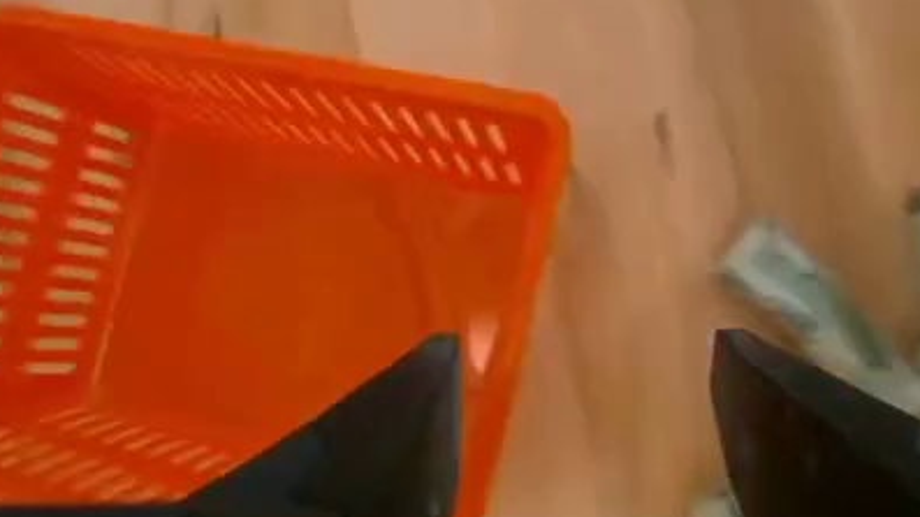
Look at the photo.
For this frame, decide whether the end effector is aligned with the orange bin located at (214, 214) to within 2 inches. (Y/N) Answer: N
Forward distance along the gripper's axis, fingertips to the orange bin (inches)? Round it. Say it as you would aloud. Answer: five inches
